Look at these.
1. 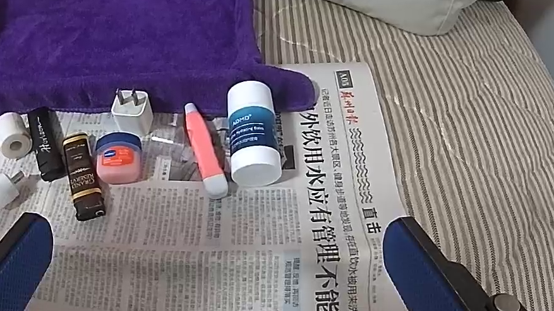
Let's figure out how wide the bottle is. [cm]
3.5 cm

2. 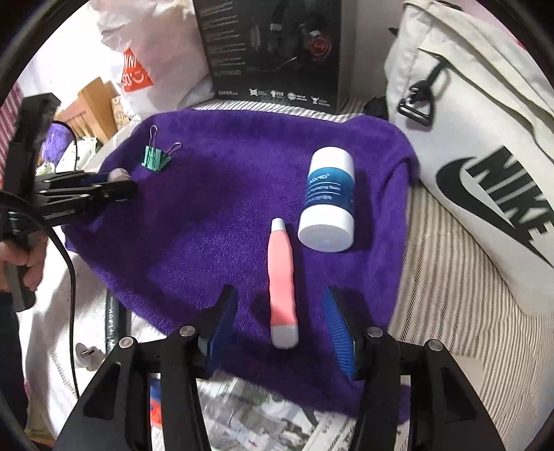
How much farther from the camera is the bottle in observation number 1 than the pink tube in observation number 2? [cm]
14.4 cm

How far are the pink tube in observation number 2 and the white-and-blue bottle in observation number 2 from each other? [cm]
5.7 cm

